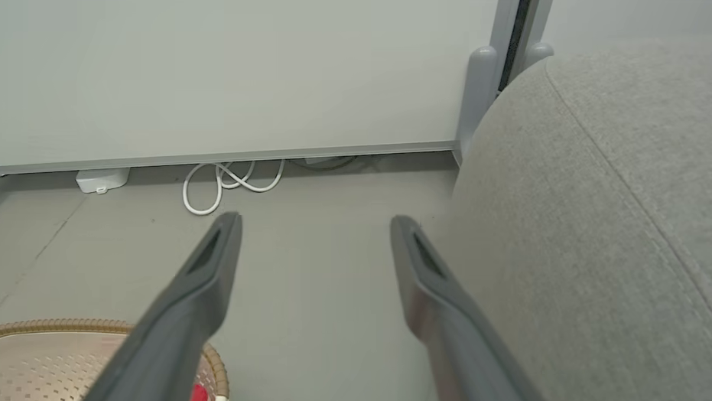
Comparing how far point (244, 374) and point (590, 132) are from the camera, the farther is point (244, 374).
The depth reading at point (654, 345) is 15 cm.
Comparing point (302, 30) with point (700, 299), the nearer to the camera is point (700, 299).
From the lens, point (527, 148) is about 27 cm away.
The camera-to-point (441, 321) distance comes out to 7 cm.
